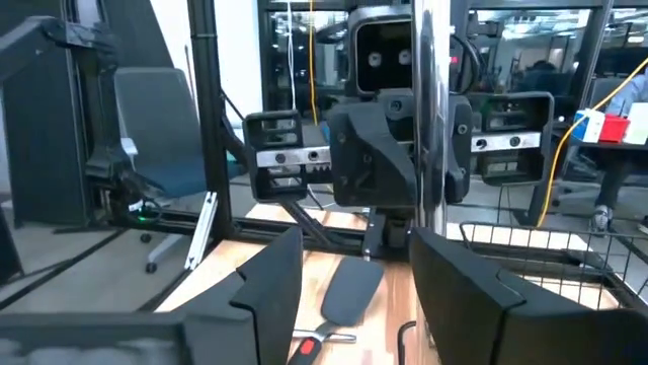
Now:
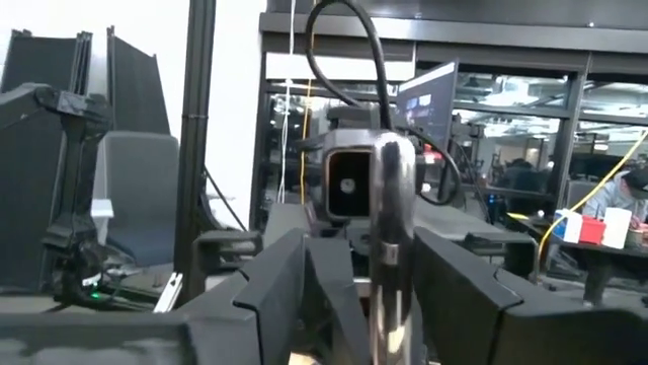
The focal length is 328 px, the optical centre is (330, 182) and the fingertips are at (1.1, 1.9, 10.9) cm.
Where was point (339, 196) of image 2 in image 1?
[367, 72]
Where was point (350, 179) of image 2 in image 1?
[377, 53]
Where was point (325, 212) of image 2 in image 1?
[355, 88]
